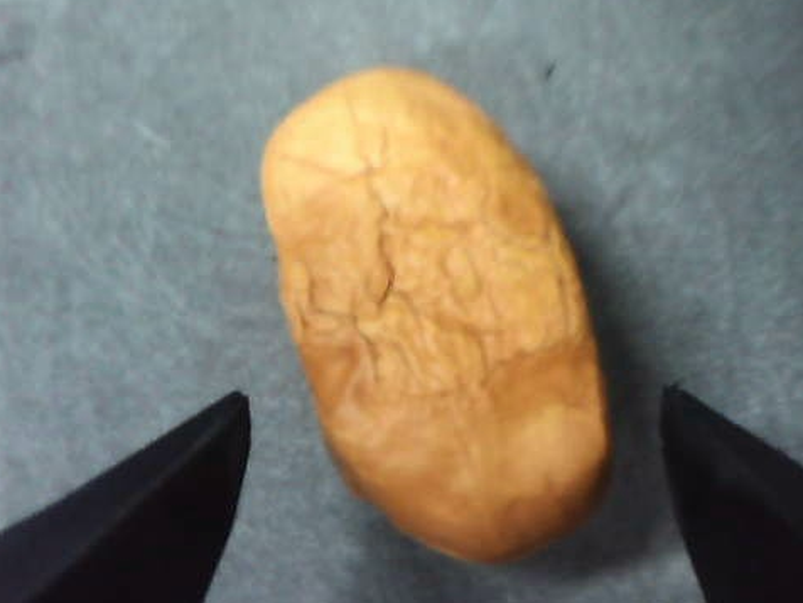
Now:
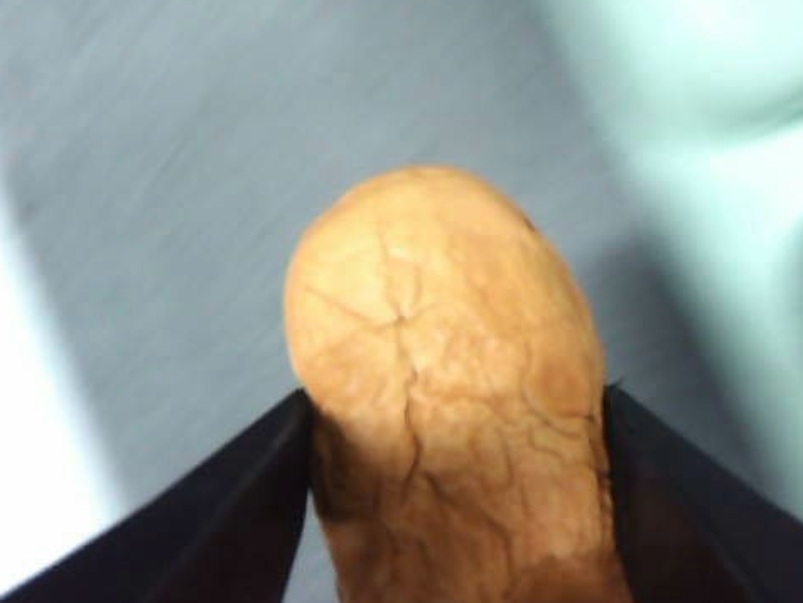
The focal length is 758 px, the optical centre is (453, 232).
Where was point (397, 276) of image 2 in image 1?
moved
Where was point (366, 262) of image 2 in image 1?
moved
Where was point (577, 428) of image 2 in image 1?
moved
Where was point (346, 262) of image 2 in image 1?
moved
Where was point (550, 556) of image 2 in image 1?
moved
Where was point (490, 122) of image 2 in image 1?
[692, 22]
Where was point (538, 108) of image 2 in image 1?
[768, 14]
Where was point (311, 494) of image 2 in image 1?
on the gripper
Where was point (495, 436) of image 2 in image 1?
moved
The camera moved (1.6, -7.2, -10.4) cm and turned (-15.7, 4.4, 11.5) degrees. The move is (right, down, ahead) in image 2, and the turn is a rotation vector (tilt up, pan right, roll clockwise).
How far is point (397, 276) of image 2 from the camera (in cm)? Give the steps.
Same point in image 1: it moved, so can't triangulate
Depth by eye ≈ 11.5 cm
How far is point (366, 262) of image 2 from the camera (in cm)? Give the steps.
Same point in image 1: it moved, so can't triangulate
Depth by eye ≈ 11.7 cm
